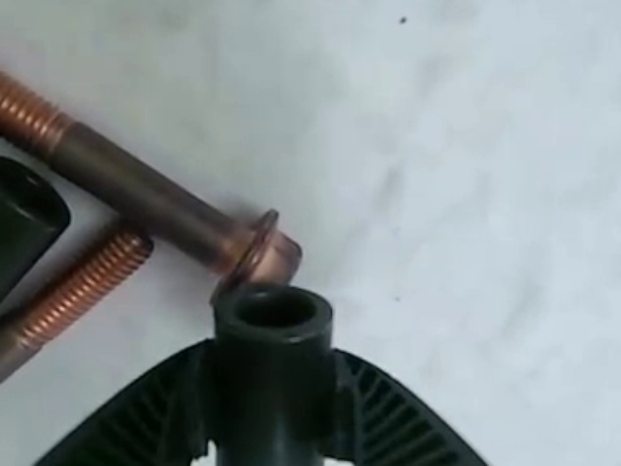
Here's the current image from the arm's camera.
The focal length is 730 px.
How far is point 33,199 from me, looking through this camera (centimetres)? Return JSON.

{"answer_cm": 12.4}

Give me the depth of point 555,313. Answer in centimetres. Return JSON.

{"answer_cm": 15.1}

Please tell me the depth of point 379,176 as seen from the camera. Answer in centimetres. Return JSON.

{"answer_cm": 13.9}

